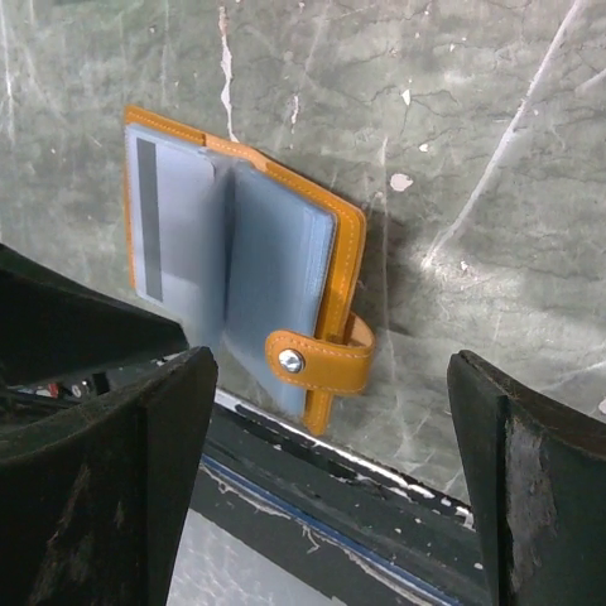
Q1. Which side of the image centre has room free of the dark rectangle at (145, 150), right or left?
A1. Right

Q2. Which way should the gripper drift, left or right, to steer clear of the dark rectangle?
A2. Right

